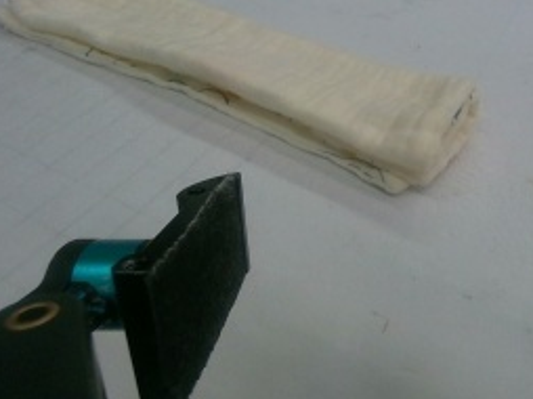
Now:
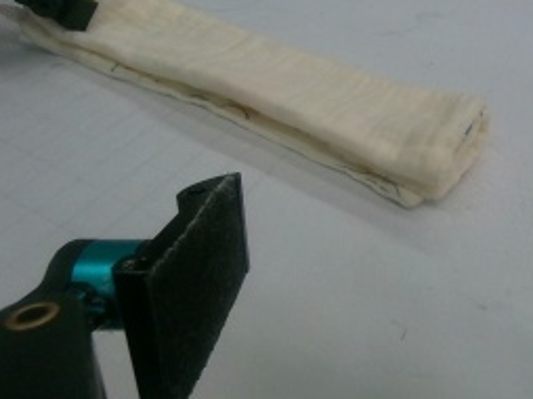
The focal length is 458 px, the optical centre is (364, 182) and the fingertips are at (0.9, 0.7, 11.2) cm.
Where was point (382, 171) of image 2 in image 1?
[367, 156]
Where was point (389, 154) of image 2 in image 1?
[374, 139]
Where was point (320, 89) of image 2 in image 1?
[303, 72]
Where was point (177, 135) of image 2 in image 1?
[153, 121]
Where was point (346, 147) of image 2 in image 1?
[330, 131]
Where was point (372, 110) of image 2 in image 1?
[357, 93]
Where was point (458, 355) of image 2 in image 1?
[443, 347]
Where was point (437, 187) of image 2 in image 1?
[424, 173]
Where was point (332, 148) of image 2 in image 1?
[315, 132]
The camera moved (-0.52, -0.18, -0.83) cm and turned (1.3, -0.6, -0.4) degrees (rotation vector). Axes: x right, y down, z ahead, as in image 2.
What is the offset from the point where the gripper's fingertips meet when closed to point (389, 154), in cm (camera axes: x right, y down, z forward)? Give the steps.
In image 1: (374, 139)
Lens distortion: small, but the shift is too small to rely on once the turn is undone
Depth by eye ≈ 20.6 cm
Right of the camera = (x - centre x) × depth / focal length = (389 - 364) × 20.6 / 458 = 1.1 cm
Down from the camera = (y - centre y) × depth / focal length = (154 - 182) × 20.6 / 458 = -1.3 cm
Offset = (right, down, depth) - fingertips = (1.1, -1.3, 20.6) - (0.9, 0.7, 11.2) = (0.2, -2.0, 9.4) cm
Between the fingers? no
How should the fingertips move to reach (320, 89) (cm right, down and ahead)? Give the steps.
In image 1: (303, 72)
Lens distortion: small
Without the rotation = (303, 72) rotated by (-1.3, 0.6, 0.4) degrees = (309, 83)
Disparity in x = 309 - 320 = -11 px
Pixels from centre = 309 - 364 = -55 px
Depth = (focal length × move right - pixels from centre × move ahead) / disparity = (458 × (-0.52) - (-55) × (-0.83)) / (-11) = (-238.16 - 45.65) / (-11) = -283.81 / (-11) = 25.8 cm
Right of the camera = (x - centre x) × depth / focal length = (320 - 364) × 25.8 / 458 = -2.5 cm
Down from the camera = (y - centre y) × depth / focal length = (89 - 182) × 25.8 / 458 = -5.2 cm
Offset = (right, down, depth) - fingertips = (-2.5, -5.2, 25.8) - (0.9, 0.7, 11.2) = (-3.4, -5.9, 14.6) cm
Between the fingers? no
